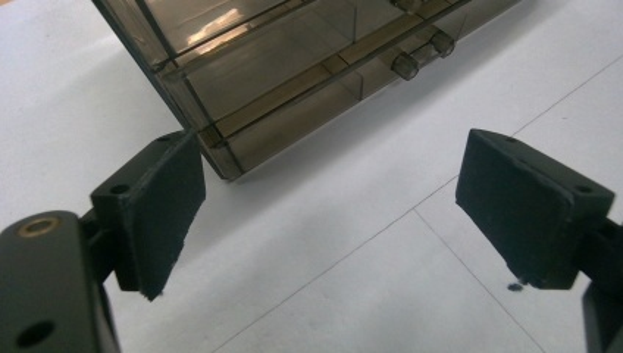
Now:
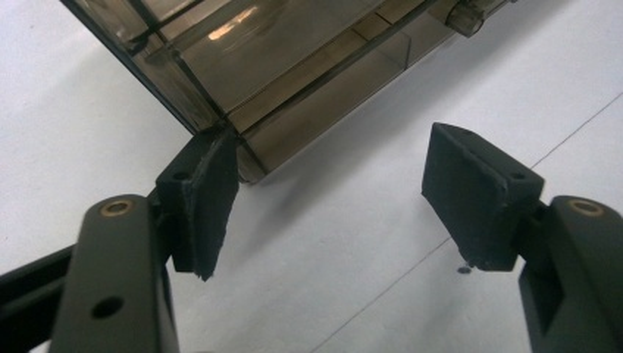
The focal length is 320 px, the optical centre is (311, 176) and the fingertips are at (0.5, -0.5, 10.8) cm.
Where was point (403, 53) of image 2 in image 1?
[358, 88]
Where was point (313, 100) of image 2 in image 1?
[284, 118]
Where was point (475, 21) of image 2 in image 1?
[412, 69]
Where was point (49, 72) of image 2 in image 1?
[60, 76]
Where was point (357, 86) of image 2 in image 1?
[321, 110]
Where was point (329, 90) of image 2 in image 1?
[298, 111]
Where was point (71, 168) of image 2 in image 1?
[75, 158]
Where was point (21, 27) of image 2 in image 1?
[37, 35]
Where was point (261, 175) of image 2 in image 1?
[238, 174]
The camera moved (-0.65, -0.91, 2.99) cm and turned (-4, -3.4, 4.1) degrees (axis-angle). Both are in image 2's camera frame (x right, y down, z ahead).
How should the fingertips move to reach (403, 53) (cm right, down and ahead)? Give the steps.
Same point in image 1: (358, 88)
Lens distortion: small
Corrected for the turn = (358, 88) rotated by (4, 3.4, -4.1) degrees = (371, 58)
Parallax in x = 371 - 403 = -32 px
Pixels from centre = 371 - 311 = 60 px
Depth = (focal length × move right - pixels from centre × move ahead) / parallax = (320 × (-0.65) - 60 × 2.99) / (-32) = (-208 - 179.4) / (-32) = -387.4 / (-32) = 12.1 cm
Right of the camera = (x - centre x) × depth / focal length = (403 - 311) × 12.1 / 320 = 3.5 cm
Down from the camera = (y - centre y) × depth / focal length = (53 - 176) × 12.1 / 320 = -4.7 cm
Offset = (right, down, depth) - fingertips = (3.5, -4.7, 12.1) - (0.5, -0.5, 10.8) = (3.0, -4.2, 1.3) cm
Would closing now pinch that exact spot? no
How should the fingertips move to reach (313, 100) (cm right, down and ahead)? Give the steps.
Same point in image 1: (284, 118)
Lens distortion: small
Corrected for the turn = (284, 118) rotated by (4, 3.4, -4.1) degrees = (298, 96)
Parallax in x = 298 - 313 = -15 px
Pixels from centre = 298 - 311 = -13 px
Depth = (focal length × move right - pixels from centre × move ahead) / parallax = (320 × (-0.65) - (-13) × 2.99) / (-15) = (-208 - (-38.87)) / (-15) = -169.13 / (-15) = 11.3 cm
Right of the camera = (x - centre x) × depth / focal length = (313 - 311) × 11.3 / 320 = 0.1 cm
Down from the camera = (y - centre y) × depth / focal length = (100 - 176) × 11.3 / 320 = -2.7 cm
Offset = (right, down, depth) - fingertips = (0.1, -2.7, 11.3) - (0.5, -0.5, 10.8) = (-0.4, -2.2, 0.5) cm
Would closing now pinch that exact spot? no
